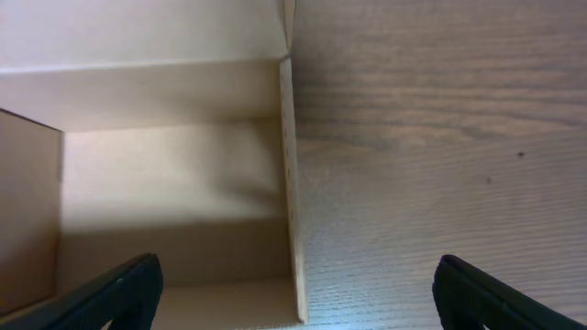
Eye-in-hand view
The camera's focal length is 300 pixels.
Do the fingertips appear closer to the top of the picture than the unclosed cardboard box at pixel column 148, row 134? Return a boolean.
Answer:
False
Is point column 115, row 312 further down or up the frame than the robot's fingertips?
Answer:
Down
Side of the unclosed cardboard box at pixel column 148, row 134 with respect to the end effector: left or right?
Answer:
left
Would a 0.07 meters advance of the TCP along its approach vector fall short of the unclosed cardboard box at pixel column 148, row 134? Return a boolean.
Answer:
True
